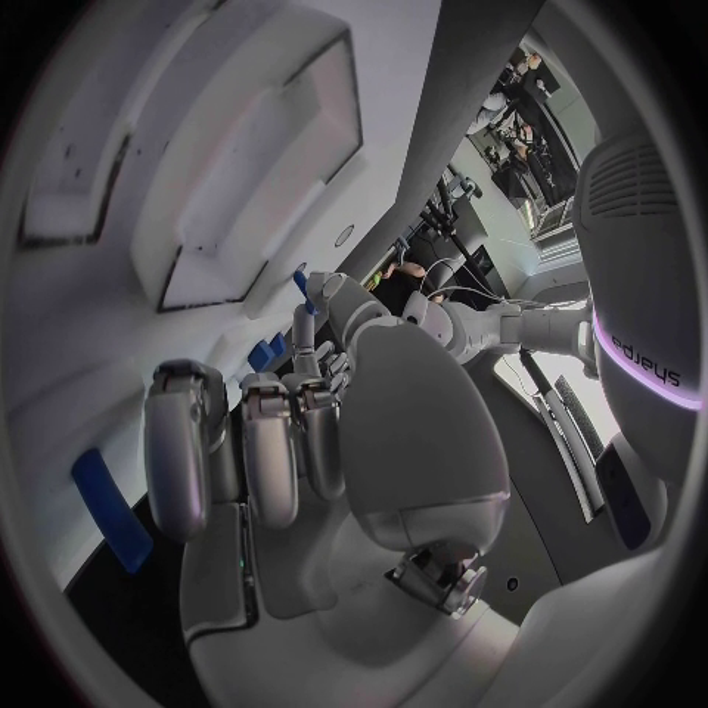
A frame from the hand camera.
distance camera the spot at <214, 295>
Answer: 0.054m
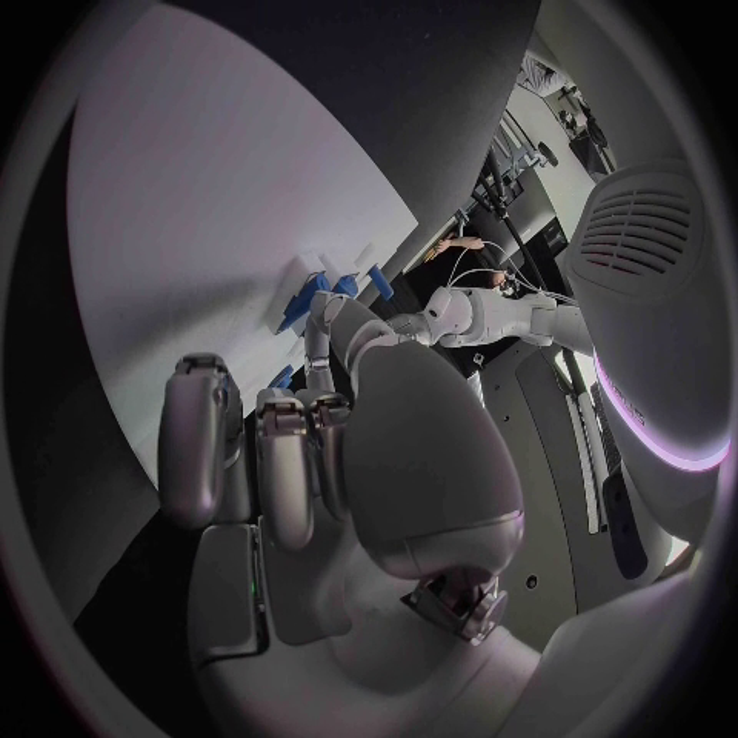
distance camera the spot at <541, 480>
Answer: 1.283m
